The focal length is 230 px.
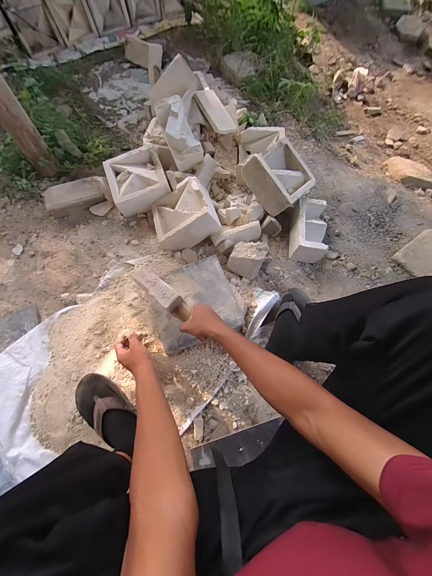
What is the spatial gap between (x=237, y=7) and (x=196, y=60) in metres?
0.36

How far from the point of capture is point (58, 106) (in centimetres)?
110.0

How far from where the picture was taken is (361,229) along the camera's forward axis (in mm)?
893

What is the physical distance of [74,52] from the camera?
1.31 metres

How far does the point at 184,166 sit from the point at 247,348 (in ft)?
2.38

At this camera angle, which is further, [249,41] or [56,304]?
[249,41]

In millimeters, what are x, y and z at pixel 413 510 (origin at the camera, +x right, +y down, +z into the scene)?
(173, 195, 205)

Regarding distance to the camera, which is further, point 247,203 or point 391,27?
point 391,27

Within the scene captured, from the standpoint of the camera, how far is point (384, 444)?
0.872 feet

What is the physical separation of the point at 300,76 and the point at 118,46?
3.457 feet

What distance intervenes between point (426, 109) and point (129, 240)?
201.3 centimetres

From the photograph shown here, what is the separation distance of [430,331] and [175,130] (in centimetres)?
88.5

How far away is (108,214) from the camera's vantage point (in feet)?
2.94

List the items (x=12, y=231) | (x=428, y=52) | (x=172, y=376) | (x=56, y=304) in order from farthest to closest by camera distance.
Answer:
1. (x=428, y=52)
2. (x=12, y=231)
3. (x=56, y=304)
4. (x=172, y=376)

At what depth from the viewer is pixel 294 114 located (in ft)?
3.55

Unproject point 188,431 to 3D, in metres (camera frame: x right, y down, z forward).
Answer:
(-0.077, 0.397, 0.646)

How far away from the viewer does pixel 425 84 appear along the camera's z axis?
5.136 feet

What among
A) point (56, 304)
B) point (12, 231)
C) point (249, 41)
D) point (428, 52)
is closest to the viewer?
point (56, 304)

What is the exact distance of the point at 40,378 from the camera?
675 millimetres

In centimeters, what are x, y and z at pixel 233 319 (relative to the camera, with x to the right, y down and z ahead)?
(5.2, 9.3, 68.4)

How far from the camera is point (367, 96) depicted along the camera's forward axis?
1.53m

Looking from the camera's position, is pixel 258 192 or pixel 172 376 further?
pixel 258 192

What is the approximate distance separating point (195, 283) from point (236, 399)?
0.37 m
